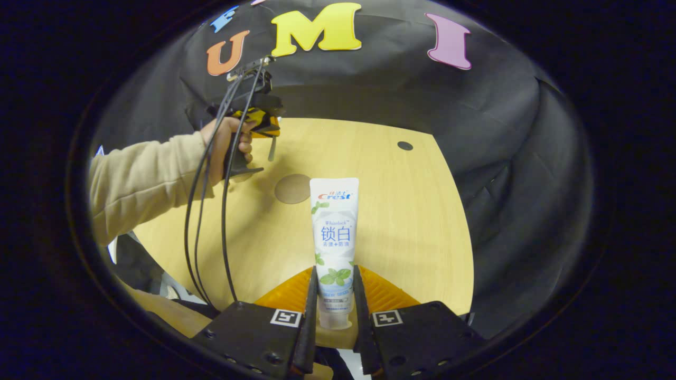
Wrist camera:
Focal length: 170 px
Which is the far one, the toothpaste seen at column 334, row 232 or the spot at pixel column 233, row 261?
the spot at pixel column 233, row 261
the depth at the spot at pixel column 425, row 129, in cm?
52.3 cm
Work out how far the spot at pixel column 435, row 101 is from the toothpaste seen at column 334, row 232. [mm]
586 mm
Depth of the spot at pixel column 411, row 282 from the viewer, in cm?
25.0 cm
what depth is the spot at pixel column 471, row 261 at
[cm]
25.9 cm
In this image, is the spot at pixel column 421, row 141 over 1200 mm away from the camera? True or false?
false
